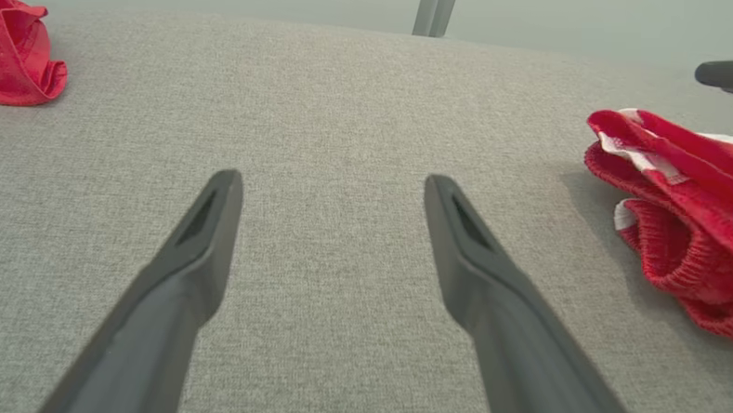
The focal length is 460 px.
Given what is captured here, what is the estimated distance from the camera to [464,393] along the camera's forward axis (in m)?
0.20

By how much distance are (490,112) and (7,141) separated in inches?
12.44

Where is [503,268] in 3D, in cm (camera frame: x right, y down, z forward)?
(2.3, 1.0, 8.1)

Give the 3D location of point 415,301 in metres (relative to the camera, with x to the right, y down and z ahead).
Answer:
(0.022, 0.043, 0.216)

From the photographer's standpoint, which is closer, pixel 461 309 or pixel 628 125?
pixel 461 309

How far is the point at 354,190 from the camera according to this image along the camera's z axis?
0.832 feet

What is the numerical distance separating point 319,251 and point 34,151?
16.7 centimetres

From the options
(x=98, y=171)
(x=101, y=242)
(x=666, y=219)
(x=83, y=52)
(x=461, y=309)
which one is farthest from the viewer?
(x=83, y=52)

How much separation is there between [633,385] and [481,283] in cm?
18.1

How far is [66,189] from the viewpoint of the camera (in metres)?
0.21

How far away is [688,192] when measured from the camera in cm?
23.1

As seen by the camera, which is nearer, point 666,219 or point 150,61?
point 666,219

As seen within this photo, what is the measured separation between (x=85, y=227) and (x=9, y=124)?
0.10 metres

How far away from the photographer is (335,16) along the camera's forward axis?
71.4 centimetres

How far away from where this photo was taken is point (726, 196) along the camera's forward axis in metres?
0.22

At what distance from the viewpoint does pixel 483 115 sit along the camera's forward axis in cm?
33.7

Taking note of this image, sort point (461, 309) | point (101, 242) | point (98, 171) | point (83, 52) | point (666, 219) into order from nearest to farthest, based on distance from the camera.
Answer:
1. point (461, 309)
2. point (101, 242)
3. point (98, 171)
4. point (666, 219)
5. point (83, 52)

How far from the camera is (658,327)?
0.24m

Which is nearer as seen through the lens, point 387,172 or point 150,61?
point 387,172

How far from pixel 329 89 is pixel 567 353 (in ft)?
0.93

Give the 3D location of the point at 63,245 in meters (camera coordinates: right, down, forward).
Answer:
(-0.138, 0.018, 0.194)

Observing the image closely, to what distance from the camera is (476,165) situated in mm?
292

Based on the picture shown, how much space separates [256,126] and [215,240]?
8.22 inches
